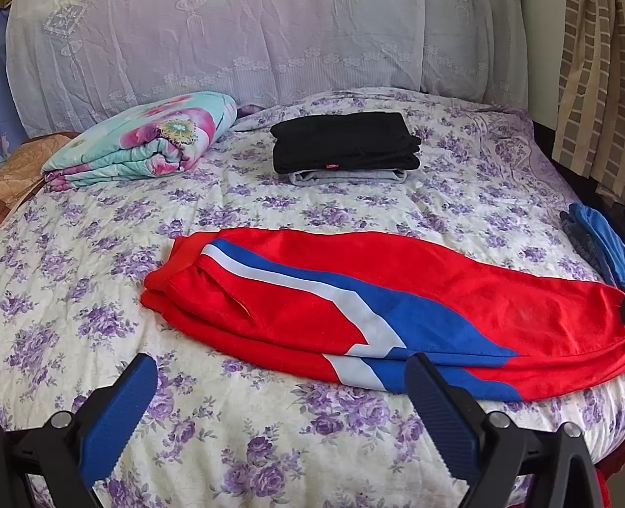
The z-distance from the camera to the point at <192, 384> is 20.7 centimetres.
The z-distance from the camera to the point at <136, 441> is 16.0 centimetres.
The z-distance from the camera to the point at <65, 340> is 20.3 centimetres.
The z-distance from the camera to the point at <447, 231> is 41.5 centimetres.
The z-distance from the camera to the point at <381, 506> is 13.5 centimetres.
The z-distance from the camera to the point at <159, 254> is 33.4 centimetres.
